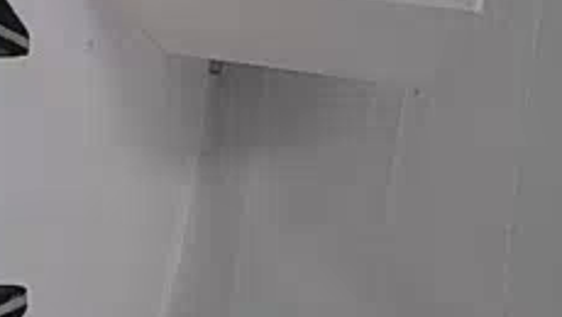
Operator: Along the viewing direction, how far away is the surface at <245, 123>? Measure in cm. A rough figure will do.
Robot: 107cm
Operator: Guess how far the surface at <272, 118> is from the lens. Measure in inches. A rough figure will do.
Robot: 42in
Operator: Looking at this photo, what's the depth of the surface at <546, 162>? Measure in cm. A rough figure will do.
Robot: 101cm
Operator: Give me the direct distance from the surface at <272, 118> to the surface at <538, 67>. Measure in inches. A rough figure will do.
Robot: 20in
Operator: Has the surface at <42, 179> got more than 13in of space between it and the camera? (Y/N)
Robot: Y
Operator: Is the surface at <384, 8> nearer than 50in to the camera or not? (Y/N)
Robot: Y
